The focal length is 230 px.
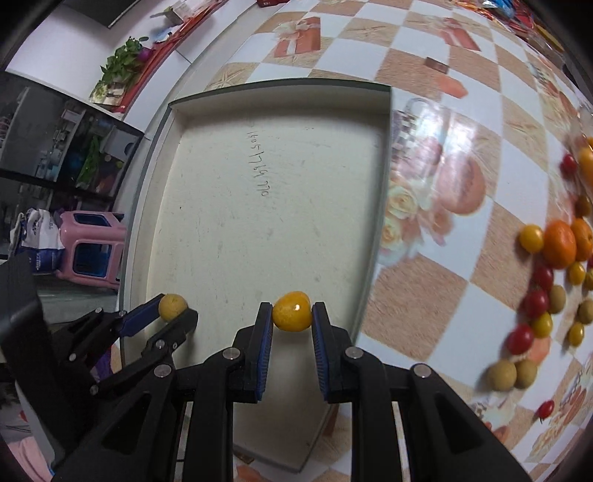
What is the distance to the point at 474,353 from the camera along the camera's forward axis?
113 mm

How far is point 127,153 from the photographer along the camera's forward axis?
1030 millimetres

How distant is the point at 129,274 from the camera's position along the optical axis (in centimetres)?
18.2

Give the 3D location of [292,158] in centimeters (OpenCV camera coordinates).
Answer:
(0.1, -7.2, 16.3)

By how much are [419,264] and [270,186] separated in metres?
0.12

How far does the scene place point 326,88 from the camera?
0.14 m

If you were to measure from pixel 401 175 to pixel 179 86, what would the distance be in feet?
5.09

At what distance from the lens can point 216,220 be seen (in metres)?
0.18

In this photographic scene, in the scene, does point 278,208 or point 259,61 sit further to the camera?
point 259,61

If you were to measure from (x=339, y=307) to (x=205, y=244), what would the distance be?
0.386ft

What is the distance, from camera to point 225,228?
0.18m

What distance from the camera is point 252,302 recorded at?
6.50 inches

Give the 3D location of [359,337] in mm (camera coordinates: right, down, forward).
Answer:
(47, 58, 144)

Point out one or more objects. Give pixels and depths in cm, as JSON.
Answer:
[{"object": "yellow tomato", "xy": [292, 310], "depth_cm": 11.0}]

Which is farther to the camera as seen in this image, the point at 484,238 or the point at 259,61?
the point at 259,61

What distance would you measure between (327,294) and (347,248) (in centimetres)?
3.4

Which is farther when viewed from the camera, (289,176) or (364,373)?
(289,176)

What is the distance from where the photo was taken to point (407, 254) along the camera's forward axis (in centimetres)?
13.8
